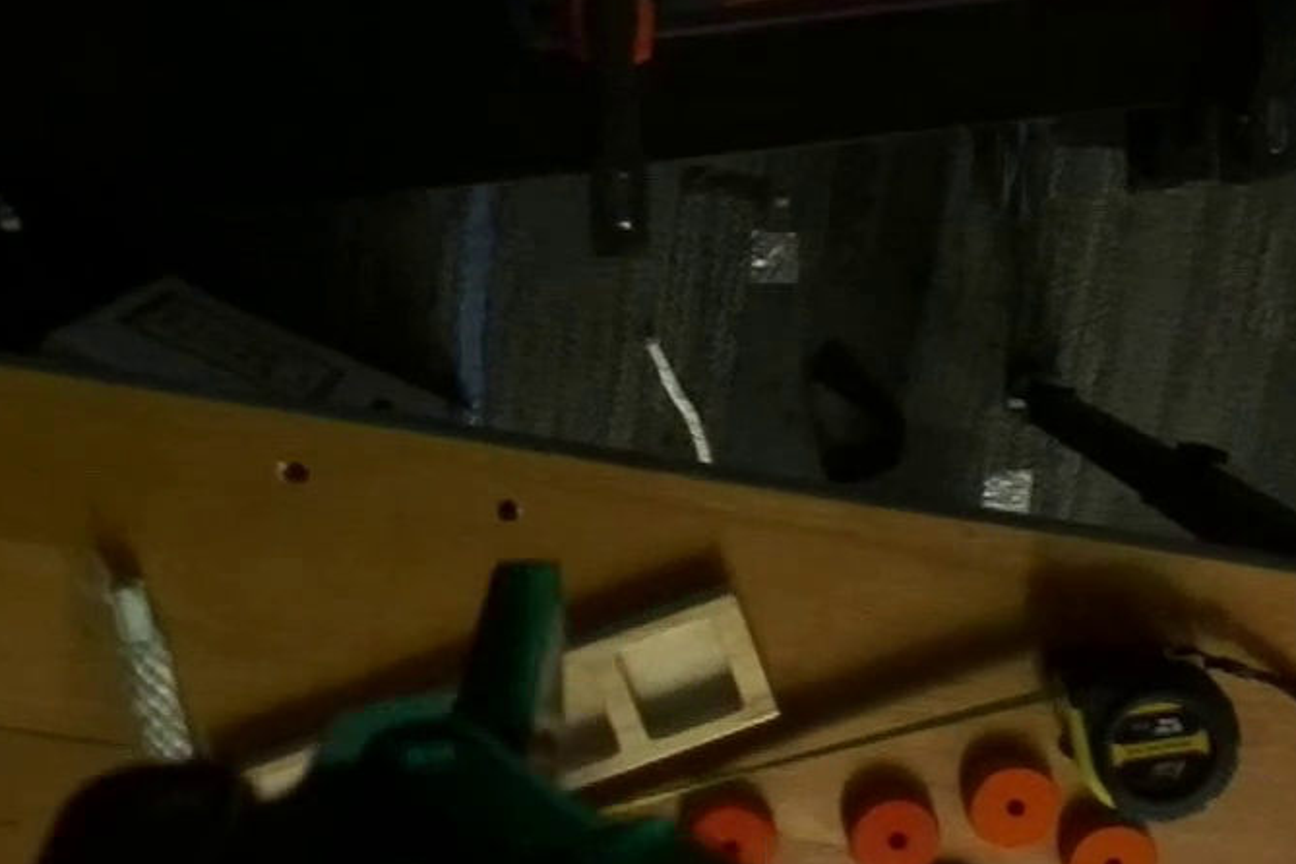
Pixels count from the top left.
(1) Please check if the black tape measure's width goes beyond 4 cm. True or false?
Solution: True.
